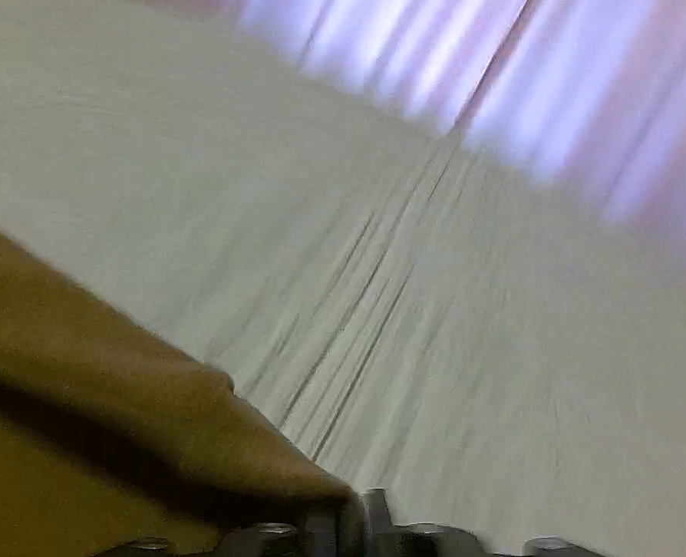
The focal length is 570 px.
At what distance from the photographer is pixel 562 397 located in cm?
24.8

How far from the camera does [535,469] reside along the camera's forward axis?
0.195 metres

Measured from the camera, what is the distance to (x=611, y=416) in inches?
10.05

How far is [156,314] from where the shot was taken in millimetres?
183

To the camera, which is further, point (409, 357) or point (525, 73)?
point (525, 73)

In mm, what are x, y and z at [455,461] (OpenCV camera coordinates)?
(37, 60, 180)

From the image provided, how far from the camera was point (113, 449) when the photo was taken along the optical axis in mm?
120

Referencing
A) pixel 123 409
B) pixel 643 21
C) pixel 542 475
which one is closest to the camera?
pixel 123 409

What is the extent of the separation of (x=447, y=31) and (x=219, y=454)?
1.468 metres

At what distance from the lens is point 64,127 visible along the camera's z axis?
0.267 meters

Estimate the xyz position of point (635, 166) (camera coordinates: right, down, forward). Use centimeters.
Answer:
(77.2, -32.4, 137.2)

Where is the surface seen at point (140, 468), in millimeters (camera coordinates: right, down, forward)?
(-46, 42, 119)

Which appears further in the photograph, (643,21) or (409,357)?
(643,21)

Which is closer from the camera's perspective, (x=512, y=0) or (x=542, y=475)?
(x=542, y=475)

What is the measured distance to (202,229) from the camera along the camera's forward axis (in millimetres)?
239

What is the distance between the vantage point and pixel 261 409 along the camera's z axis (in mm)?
165

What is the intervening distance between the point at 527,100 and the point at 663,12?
46.0cm

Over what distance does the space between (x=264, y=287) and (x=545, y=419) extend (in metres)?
0.129

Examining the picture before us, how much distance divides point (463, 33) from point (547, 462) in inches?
54.74

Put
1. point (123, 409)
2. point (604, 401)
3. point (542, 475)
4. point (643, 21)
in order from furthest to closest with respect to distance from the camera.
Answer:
point (643, 21)
point (604, 401)
point (542, 475)
point (123, 409)

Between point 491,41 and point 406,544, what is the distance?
4.852 feet

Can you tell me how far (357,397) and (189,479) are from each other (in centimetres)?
8.1

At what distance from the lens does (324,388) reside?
0.185 m
